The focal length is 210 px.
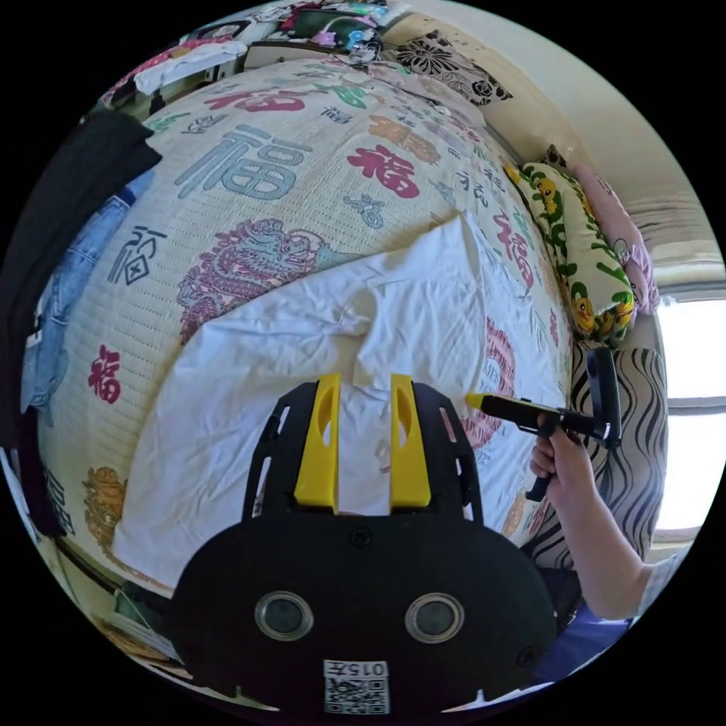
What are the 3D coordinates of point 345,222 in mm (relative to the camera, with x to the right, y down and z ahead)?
(-22, -169, 207)

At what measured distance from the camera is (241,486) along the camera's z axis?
150 mm

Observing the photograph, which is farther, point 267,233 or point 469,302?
point 469,302

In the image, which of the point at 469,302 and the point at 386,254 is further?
the point at 469,302

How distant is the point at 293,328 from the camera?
0.588 ft

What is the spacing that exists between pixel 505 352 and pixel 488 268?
15.6 cm

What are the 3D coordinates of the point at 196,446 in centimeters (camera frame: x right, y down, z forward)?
(-14.0, 6.2, 13.6)

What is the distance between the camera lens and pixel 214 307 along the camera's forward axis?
0.490 feet

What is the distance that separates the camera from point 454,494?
6.0cm

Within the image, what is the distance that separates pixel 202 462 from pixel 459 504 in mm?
189

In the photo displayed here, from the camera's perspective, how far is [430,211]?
270 millimetres

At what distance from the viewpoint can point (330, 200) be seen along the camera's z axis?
0.200m

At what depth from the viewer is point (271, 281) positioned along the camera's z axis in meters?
0.172

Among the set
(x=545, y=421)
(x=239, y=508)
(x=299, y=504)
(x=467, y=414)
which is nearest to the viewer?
(x=299, y=504)

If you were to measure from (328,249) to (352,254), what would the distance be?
27mm

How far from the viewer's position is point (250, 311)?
16.2 cm

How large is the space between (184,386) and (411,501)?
181 mm

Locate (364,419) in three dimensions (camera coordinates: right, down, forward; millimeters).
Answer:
(0, 44, 194)

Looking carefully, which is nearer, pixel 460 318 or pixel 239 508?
pixel 239 508

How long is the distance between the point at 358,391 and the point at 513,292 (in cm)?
40.2

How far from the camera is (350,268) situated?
0.673ft

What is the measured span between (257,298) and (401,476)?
175 mm

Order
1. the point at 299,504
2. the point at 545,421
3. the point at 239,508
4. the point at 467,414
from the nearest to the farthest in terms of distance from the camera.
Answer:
1. the point at 299,504
2. the point at 239,508
3. the point at 545,421
4. the point at 467,414
